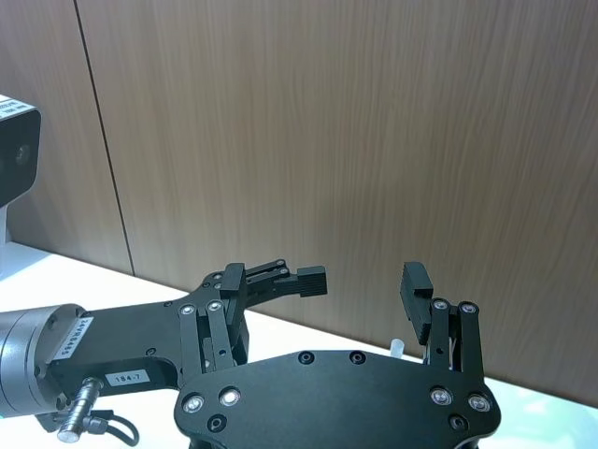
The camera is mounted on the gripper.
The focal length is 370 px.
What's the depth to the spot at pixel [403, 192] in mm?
416 millimetres
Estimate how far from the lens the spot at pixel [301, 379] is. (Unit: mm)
109 millimetres
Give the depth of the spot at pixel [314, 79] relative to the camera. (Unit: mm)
411 millimetres
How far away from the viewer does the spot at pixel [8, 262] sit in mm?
751 millimetres
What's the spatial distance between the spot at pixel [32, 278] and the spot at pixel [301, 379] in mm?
793 millimetres
